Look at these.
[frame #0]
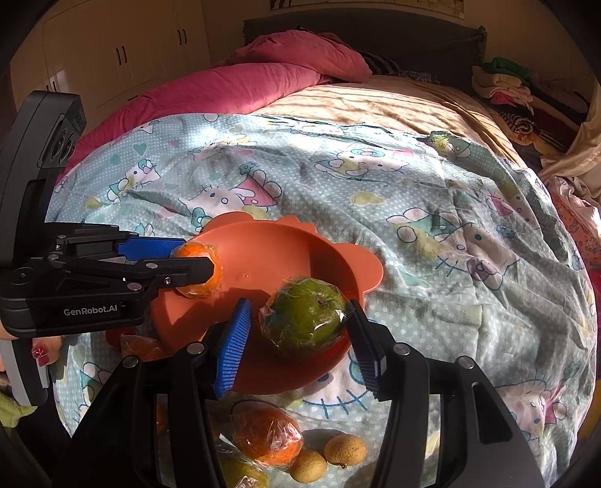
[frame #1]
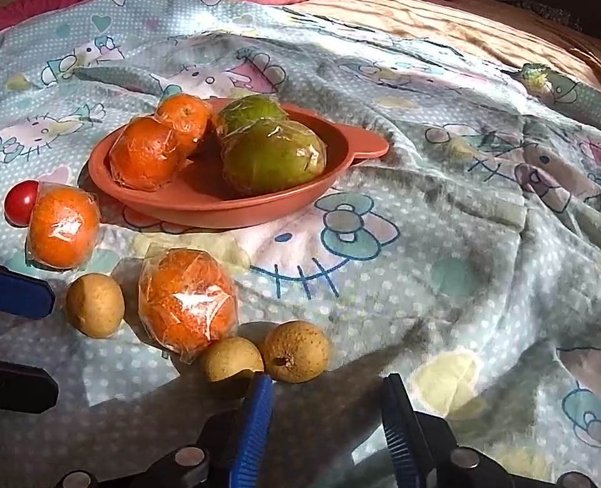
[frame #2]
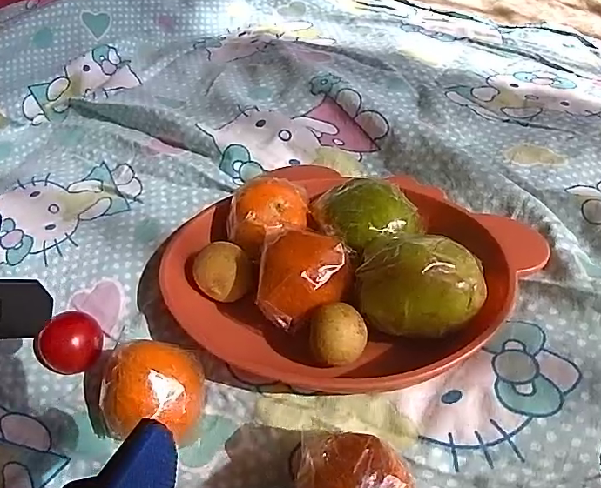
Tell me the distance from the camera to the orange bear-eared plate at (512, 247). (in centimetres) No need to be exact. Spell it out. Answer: twenty-two centimetres
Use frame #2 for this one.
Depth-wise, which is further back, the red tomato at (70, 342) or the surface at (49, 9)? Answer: the surface at (49, 9)
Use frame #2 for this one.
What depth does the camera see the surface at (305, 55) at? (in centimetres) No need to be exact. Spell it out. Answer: thirty-nine centimetres
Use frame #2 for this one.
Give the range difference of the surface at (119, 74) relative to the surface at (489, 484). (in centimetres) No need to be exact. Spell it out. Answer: twenty-five centimetres
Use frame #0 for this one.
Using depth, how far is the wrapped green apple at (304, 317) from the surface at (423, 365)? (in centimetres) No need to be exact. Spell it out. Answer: five centimetres
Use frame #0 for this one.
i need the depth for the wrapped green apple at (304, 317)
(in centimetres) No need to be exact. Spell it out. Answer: ten centimetres
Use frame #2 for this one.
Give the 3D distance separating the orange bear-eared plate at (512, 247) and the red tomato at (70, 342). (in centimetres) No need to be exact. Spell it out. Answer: twenty centimetres
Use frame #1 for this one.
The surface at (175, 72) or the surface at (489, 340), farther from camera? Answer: the surface at (175, 72)
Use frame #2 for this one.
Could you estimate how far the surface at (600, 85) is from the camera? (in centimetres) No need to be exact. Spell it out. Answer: thirty-seven centimetres
